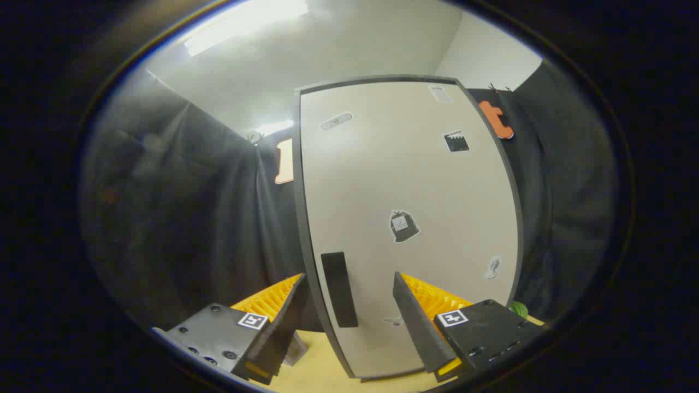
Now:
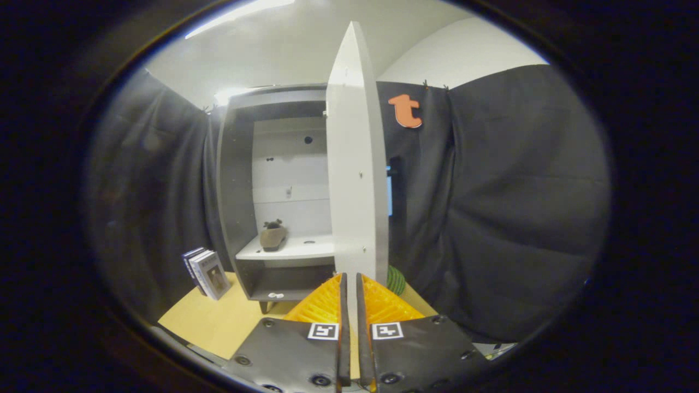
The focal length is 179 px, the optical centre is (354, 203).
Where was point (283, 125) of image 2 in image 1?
hidden
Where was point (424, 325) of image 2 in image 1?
on the gripper
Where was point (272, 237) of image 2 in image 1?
hidden
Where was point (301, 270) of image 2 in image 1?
hidden
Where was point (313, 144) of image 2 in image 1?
hidden
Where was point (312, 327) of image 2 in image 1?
on the gripper
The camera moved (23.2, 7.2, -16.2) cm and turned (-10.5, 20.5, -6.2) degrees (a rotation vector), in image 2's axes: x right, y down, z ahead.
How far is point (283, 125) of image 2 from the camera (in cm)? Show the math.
Same point in image 1: hidden, so can't triangulate
Depth ~ 71.9 cm
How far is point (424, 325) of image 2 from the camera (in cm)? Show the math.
Same point in image 1: it moves with the camera, so can't triangulate
Depth ~ 6.2 cm
